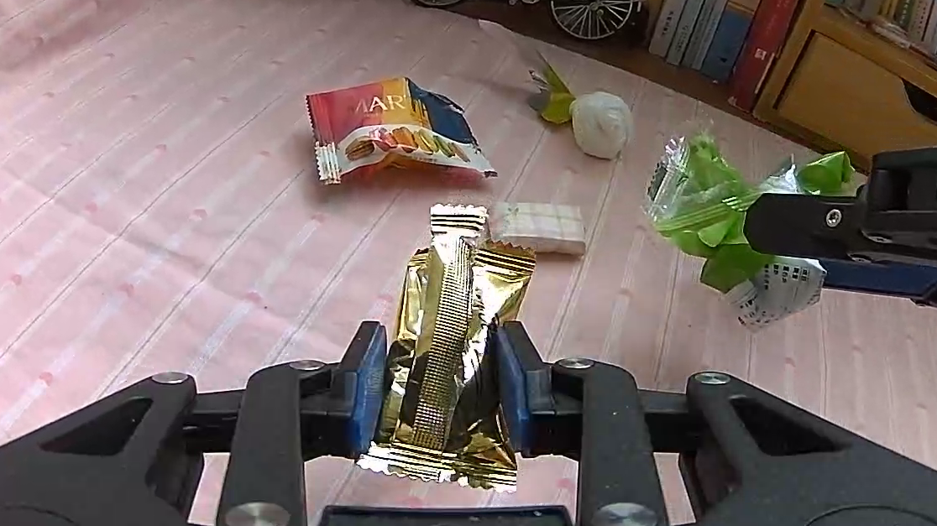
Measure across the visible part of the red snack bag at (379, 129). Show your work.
Actual size: about 7.9 cm
Opposite edges: (311, 133), (469, 126)
Size in pixels = sqrt((469 - 311)^2 + (133 - 126)^2) = 158 px
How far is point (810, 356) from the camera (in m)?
0.25
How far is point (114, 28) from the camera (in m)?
0.35
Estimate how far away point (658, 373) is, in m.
0.23
